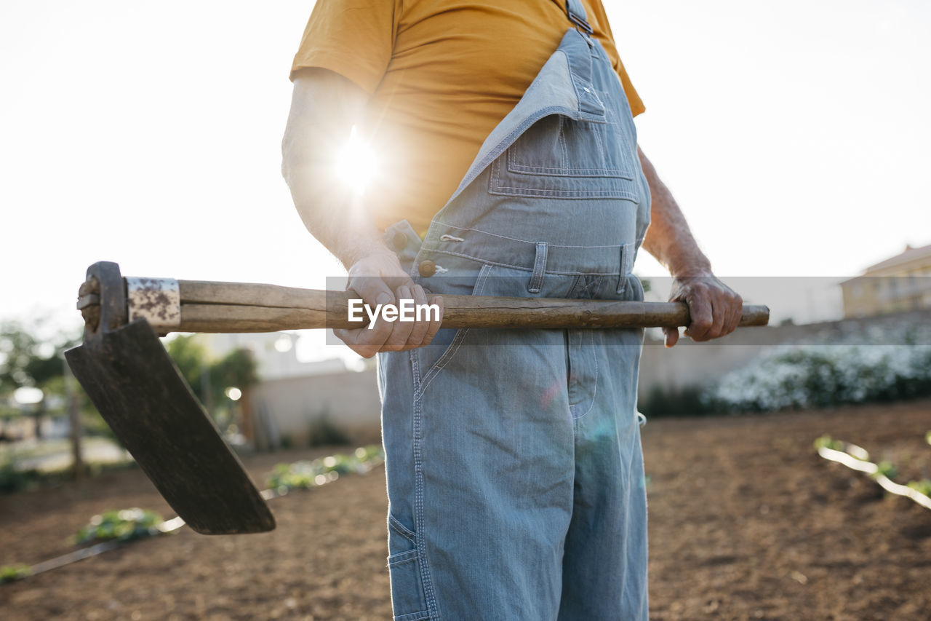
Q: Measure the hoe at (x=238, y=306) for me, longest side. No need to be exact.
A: Around 79 centimetres long.
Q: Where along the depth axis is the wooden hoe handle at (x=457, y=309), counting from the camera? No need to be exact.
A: About 102 centimetres.
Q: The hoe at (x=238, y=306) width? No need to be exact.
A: 28 centimetres wide.
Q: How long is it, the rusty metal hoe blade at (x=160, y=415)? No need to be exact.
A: I'd say 33 centimetres.
